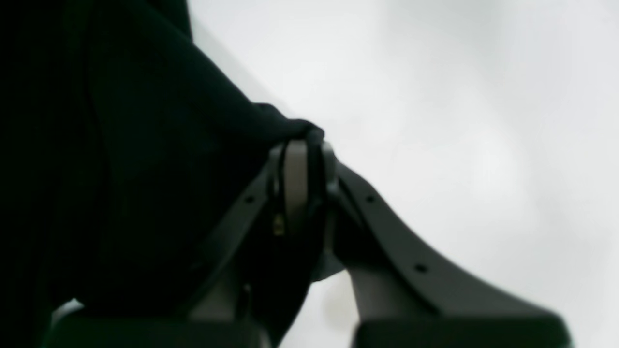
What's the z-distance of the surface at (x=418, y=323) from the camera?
3.9 centimetres.
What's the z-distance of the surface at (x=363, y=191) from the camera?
8.8 centimetres.
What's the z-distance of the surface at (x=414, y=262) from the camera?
6.0 centimetres.
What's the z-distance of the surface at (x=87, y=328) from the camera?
3.8 centimetres.
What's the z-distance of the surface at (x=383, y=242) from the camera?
6.6 centimetres.
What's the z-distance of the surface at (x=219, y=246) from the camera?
6.6 centimetres.
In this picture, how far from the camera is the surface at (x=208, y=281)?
5.5 centimetres.
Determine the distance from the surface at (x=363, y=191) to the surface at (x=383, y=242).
2.5 centimetres.
